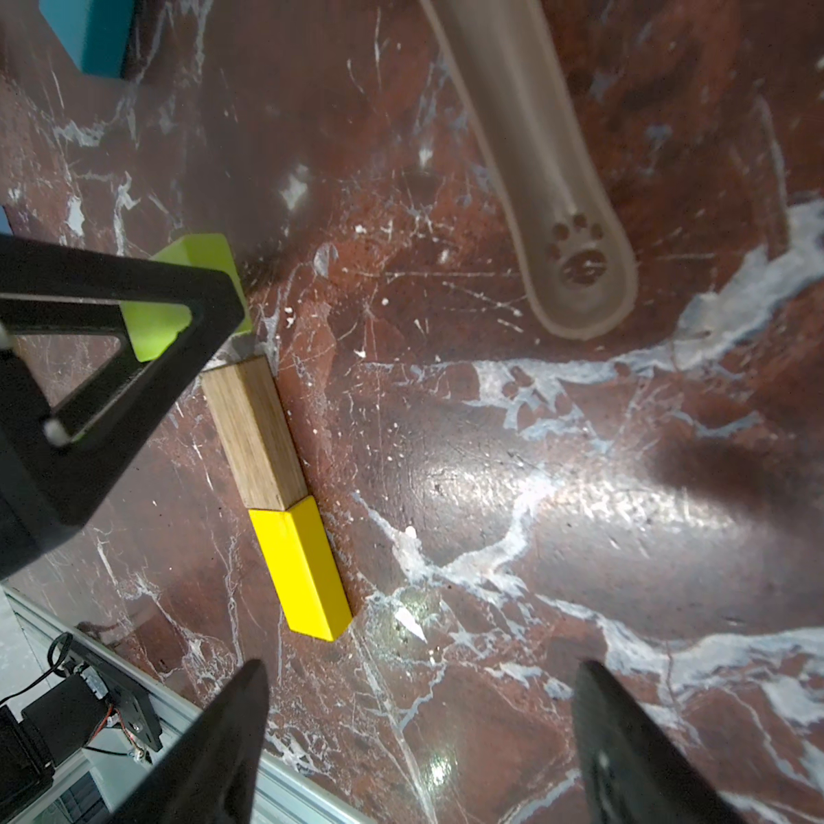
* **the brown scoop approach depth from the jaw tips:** 4.8 cm.
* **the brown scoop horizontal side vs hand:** Right.
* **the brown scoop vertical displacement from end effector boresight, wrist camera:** 9.3 cm up.
